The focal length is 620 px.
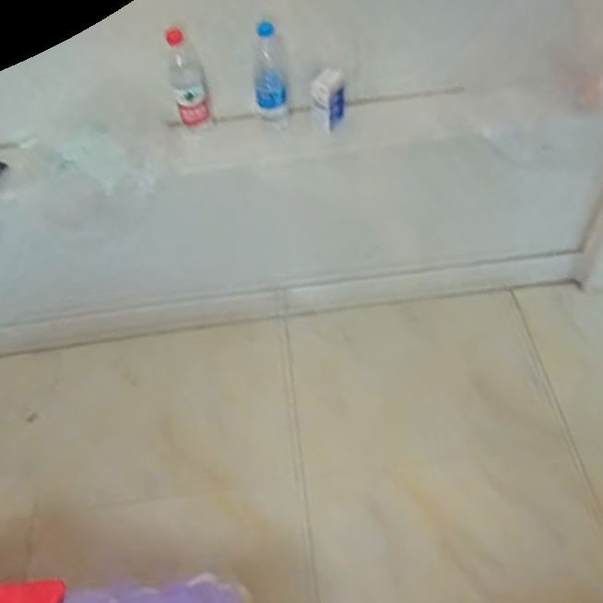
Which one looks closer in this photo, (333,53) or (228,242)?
(333,53)

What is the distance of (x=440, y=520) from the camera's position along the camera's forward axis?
1.286 meters

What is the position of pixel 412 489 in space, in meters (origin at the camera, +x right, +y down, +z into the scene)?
(0.237, 0.401, 1.328)

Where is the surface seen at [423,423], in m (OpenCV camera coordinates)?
(0.278, 0.278, 1.415)

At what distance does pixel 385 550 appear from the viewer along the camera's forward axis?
125.9 cm

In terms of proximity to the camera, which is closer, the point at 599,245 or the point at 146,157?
the point at 146,157

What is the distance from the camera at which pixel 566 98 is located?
1277mm

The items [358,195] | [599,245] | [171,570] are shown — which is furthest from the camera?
[599,245]

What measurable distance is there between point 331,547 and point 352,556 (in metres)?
0.046

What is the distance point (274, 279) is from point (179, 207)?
339 millimetres

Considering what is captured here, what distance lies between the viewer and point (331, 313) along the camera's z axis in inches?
65.24

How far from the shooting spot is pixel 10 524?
4.459 ft

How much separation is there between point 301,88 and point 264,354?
0.642 m

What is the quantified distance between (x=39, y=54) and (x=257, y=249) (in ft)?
1.998

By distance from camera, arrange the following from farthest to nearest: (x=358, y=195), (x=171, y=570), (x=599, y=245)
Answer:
(x=599, y=245)
(x=358, y=195)
(x=171, y=570)

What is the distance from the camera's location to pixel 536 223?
4.737 ft

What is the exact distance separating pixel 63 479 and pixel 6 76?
897 millimetres

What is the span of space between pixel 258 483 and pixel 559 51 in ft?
3.568

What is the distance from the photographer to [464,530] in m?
1.273

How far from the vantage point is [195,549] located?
1.255m

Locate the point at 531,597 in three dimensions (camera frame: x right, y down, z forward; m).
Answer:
(0.441, 0.566, 1.192)

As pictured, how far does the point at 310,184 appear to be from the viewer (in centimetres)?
131.9

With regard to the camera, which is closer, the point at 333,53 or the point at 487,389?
the point at 333,53
